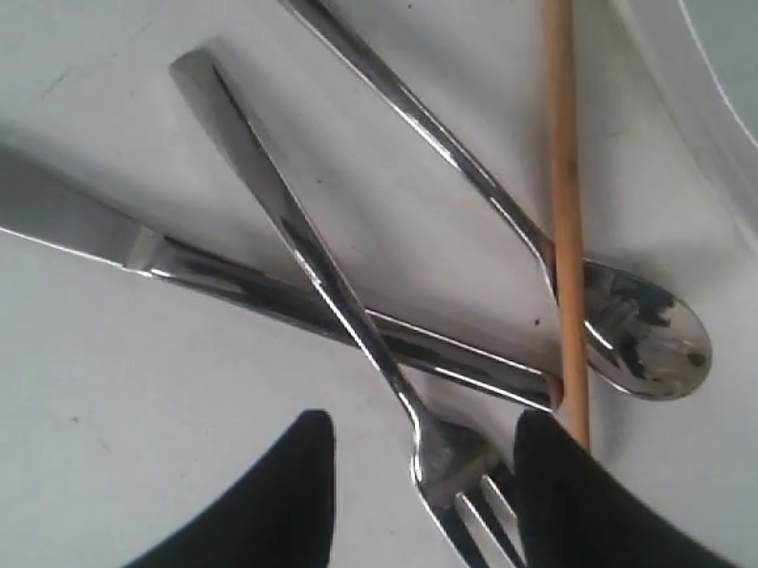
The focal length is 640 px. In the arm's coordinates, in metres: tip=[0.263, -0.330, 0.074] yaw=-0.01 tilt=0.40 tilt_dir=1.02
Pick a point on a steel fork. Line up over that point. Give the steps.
Steel fork: pixel (329, 280)
Where the gripper would land: (386, 407)
Offset right in the image ≈ -0.014 m
Offset up in the image ≈ 0.032 m
Image right, in the arm's axes = (cos(yaw), sin(yaw)) = (cos(-0.01), sin(-0.01)) = (1.000, -0.010)
Image up, in the arm's axes = (-sin(yaw), cos(yaw)) = (0.010, 1.000)
Move = offset right × image right + offset up × image up = -0.014 × (1.000, -0.010) + 0.032 × (0.010, 1.000) = (-0.014, 0.032) m
New position = tip + move = (0.263, -0.330) + (-0.014, 0.032) = (0.249, -0.298) m
Length of the move = √((-0.014)² + 0.032²) = 0.035 m
Lined up before the move (within 0.02 m)? 0.035 ≥ 0.02, so no
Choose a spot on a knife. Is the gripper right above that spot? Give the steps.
Knife: pixel (79, 223)
Where the gripper would land: (386, 407)
Offset right in the image ≈ -0.070 m
Offset up in the image ≈ 0.045 m
Image right, in the arm's axes = (cos(yaw), sin(yaw)) = (cos(-0.01), sin(-0.01)) = (1.000, -0.010)
Image up, in the arm's axes = (-sin(yaw), cos(yaw)) = (0.010, 1.000)
Move = offset right × image right + offset up × image up = -0.070 × (1.000, -0.010) + 0.045 × (0.010, 1.000) = (-0.070, 0.046) m
New position = tip + move = (0.263, -0.330) + (-0.070, 0.046) = (0.193, -0.284) m
Length of the move = √((-0.070)² + 0.046²) = 0.084 m
Lined up (within 0.02 m)? 0.084 ≥ 0.02, so no
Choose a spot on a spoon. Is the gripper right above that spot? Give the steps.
Spoon: pixel (648, 343)
Where the gripper would land: (386, 407)
Offset right in the image ≈ 0.060 m
Offset up in the image ≈ 0.018 m
Image right, in the arm's axes = (cos(yaw), sin(yaw)) = (cos(-0.01), sin(-0.01)) = (1.000, -0.010)
Image up, in the arm's axes = (-sin(yaw), cos(yaw)) = (0.010, 1.000)
Move = offset right × image right + offset up × image up = 0.060 × (1.000, -0.010) + 0.018 × (0.010, 1.000) = (0.060, 0.017) m
New position = tip + move = (0.263, -0.330) + (0.060, 0.017) = (0.323, -0.313) m
Length of the move = √(0.060² + 0.017²) = 0.062 m
Lined up (within 0.02 m)? 0.062 ≥ 0.02, so no
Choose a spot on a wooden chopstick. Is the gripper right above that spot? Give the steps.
Wooden chopstick: pixel (563, 196)
Where the gripper would land: (386, 407)
Offset right in the image ≈ 0.043 m
Offset up in the image ≈ 0.053 m
Image right, in the arm's axes = (cos(yaw), sin(yaw)) = (cos(-0.01), sin(-0.01)) = (1.000, -0.010)
Image up, in the arm's axes = (-sin(yaw), cos(yaw)) = (0.010, 1.000)
Move = offset right × image right + offset up × image up = 0.043 × (1.000, -0.010) + 0.053 × (0.010, 1.000) = (0.044, 0.053) m
New position = tip + move = (0.263, -0.330) + (0.044, 0.053) = (0.307, -0.277) m
Length of the move = √(0.044² + 0.053²) = 0.069 m
Lined up (within 0.02 m)? 0.069 ≥ 0.02, so no
